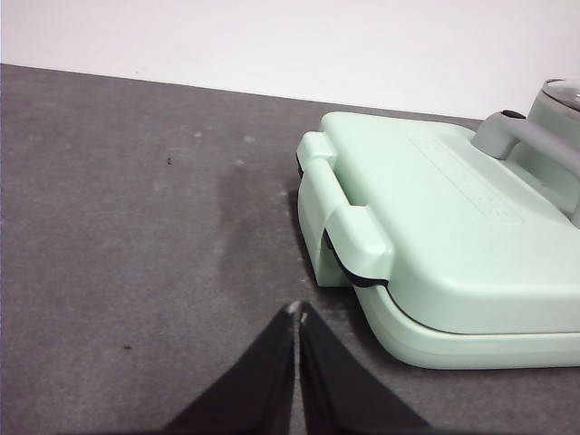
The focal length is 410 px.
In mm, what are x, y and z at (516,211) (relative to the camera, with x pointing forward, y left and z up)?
(275, -146, 4)

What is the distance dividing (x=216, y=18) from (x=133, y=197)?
1.230ft

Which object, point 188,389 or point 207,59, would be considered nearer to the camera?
point 188,389

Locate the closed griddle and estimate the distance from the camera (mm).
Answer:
(435, 226), 246 mm

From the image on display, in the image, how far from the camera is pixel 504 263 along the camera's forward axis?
225mm

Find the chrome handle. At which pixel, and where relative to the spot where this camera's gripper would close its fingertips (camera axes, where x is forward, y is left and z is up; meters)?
(517,137), offset (0.203, -0.173, 0.093)

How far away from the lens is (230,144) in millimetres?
509

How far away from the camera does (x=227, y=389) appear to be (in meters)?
0.078

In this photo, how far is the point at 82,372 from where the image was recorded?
0.226m

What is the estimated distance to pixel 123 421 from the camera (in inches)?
8.21

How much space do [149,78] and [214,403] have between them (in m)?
0.672

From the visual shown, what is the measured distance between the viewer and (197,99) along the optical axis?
62.9cm

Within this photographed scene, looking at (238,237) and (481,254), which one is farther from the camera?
(238,237)

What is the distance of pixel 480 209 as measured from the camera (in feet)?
0.886

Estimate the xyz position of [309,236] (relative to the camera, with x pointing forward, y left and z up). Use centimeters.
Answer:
(32.9, -1.0, -1.5)

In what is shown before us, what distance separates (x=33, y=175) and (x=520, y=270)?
399mm

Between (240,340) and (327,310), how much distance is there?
0.225ft

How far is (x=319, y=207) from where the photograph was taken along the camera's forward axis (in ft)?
0.968

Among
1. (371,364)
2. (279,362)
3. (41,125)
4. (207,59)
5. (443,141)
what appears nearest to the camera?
(279,362)
